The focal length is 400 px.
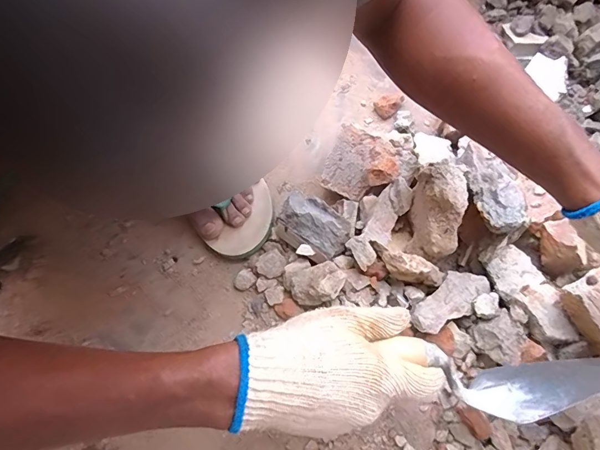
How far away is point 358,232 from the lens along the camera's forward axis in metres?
0.507

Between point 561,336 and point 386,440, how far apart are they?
0.222 m

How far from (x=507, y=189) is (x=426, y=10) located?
0.217 meters

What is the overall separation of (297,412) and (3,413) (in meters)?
0.180

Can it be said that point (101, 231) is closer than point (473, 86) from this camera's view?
No

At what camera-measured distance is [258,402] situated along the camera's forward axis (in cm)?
26.8

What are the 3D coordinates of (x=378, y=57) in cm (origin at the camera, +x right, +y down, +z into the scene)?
(7.4, -15.7, 37.5)

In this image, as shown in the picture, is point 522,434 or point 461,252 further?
point 461,252

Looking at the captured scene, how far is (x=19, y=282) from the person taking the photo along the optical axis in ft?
1.753

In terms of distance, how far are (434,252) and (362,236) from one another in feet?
0.271

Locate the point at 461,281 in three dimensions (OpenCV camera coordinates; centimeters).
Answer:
(18.6, 6.5, 45.6)

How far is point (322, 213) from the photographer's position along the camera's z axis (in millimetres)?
488

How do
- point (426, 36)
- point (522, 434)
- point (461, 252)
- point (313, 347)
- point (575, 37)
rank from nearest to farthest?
point (313, 347)
point (426, 36)
point (522, 434)
point (461, 252)
point (575, 37)

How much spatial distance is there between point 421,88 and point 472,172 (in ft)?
0.493

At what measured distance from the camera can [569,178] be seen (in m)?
0.275

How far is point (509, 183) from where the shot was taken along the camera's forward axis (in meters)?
0.440

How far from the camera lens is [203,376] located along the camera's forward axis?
0.264m

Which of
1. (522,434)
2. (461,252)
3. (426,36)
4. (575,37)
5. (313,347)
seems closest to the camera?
(313,347)

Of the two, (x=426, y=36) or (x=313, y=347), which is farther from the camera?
(x=426, y=36)

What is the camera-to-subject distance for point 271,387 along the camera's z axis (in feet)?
0.881

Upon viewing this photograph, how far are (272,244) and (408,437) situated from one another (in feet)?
0.891

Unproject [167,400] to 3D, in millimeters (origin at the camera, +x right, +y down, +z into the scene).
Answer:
(-83, 111, 259)

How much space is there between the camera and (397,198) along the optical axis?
0.494 meters
